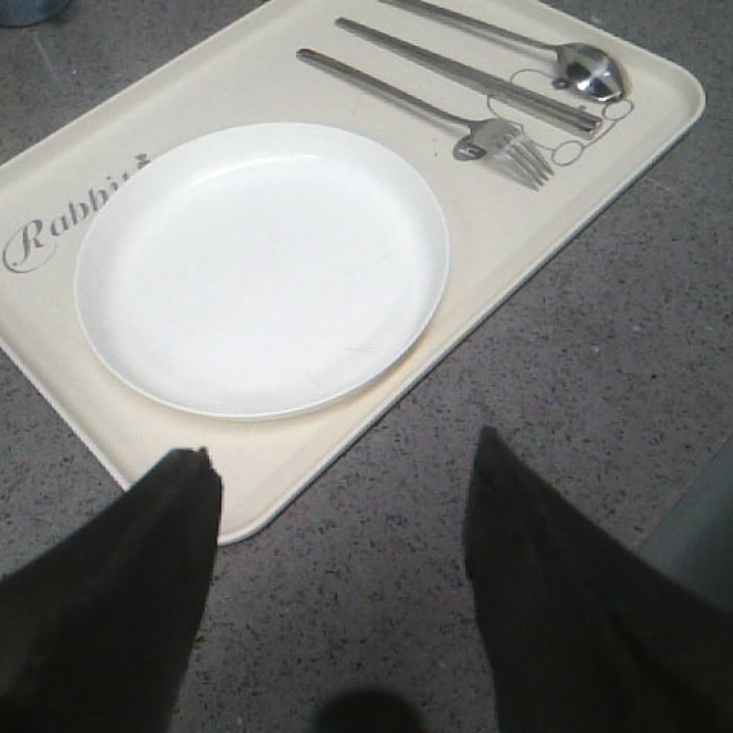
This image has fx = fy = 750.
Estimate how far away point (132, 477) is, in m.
0.32
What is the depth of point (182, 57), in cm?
47.5
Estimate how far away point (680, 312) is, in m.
0.35
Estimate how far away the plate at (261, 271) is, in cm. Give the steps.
True size ~ 18.1 cm
Edge pixels: (77, 271), (446, 271)
Apparent size = 446 - 77 = 369 px
Depth = focal length * true size / apparent size = 750 * 18.1 / 369 = 36.8 cm
